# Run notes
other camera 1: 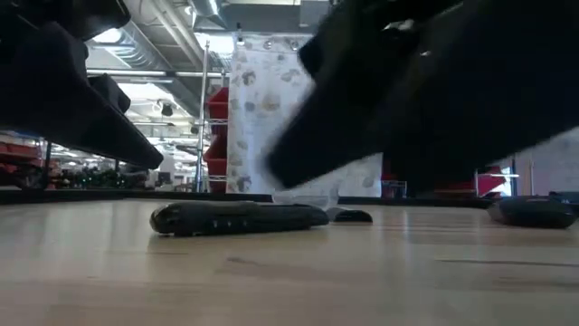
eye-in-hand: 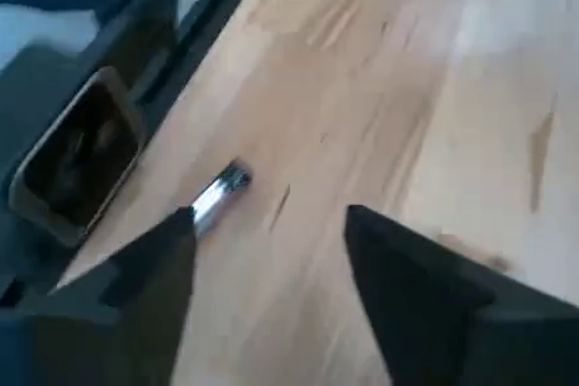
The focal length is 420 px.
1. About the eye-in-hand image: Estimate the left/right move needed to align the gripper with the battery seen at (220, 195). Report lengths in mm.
left 17 millimeters
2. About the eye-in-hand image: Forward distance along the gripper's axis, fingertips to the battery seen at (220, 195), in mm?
34 millimeters
